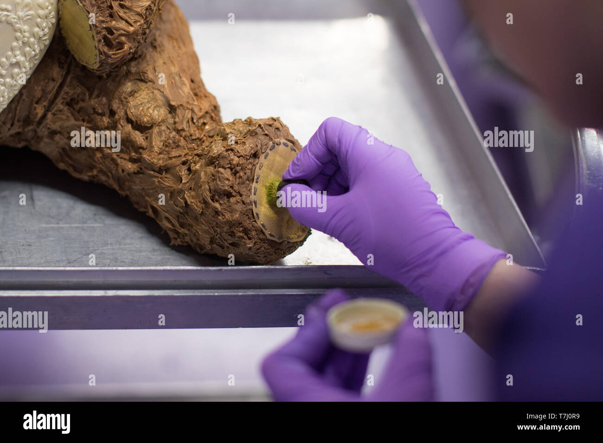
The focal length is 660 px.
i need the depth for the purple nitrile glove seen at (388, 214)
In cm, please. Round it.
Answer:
47 cm
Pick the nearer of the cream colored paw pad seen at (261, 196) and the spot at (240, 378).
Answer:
the spot at (240, 378)
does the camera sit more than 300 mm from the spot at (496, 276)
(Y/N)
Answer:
Y
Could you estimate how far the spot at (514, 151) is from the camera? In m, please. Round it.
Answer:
0.69 m
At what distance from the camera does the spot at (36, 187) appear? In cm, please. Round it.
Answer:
64 cm
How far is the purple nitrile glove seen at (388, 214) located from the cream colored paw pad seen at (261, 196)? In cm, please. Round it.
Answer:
11 cm
